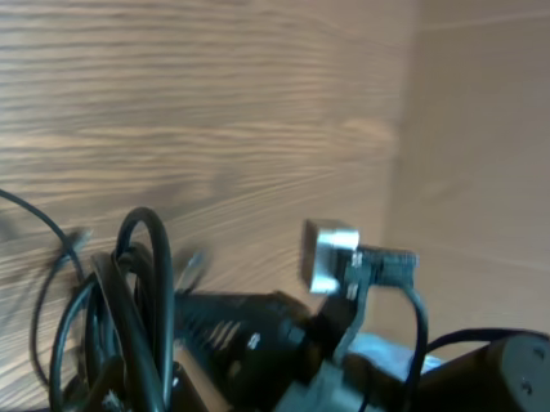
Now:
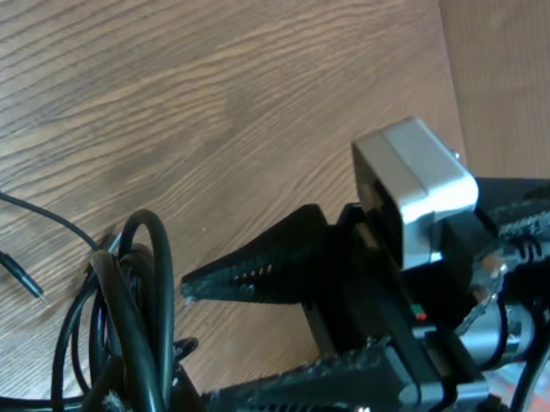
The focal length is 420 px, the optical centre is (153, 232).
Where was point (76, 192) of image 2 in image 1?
[64, 204]
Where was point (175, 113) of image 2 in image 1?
[172, 167]
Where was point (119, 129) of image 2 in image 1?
[121, 162]
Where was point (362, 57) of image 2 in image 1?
[329, 177]
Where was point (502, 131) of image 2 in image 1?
hidden
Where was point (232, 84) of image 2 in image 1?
[225, 160]
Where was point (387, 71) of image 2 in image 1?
[343, 196]
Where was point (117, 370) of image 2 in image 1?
on the gripper
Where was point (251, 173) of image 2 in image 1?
[213, 241]
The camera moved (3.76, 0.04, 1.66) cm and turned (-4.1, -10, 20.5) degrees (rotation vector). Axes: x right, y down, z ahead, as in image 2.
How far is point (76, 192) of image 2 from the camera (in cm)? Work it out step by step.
Match in image 1: (64, 204)
Lens distortion: small
With the camera's turn undone = (64, 204) rotated by (4.1, 10, -20.5) degrees = (128, 195)
Shift in x = 128 - 76 = 52 px
Pixels from centre = 128 - 153 = -25 px
Depth = (focal length * move right - pixels from centre * move ahead) / shift = (420 * 3.76 - (-25) * 1.66) / 52 = (1579.2 - (-41.5)) / 52 = 1620.7 / 52 = 31.2 cm
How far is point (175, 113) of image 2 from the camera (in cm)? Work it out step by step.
Match in image 1: (172, 167)
Lens distortion: small
With the camera's turn undone = (172, 167) rotated by (4.1, 10, -20.5) degrees = (215, 119)
Shift in x = 215 - 175 = 40 px
Pixels from centre = 215 - 153 = 62 px
Depth = (focal length * move right - pixels from centre * move ahead) / shift = (420 * 3.76 - 62 * 1.66) / 40 = (1579.2 - 102.92) / 40 = 1476.28 / 40 = 36.9 cm
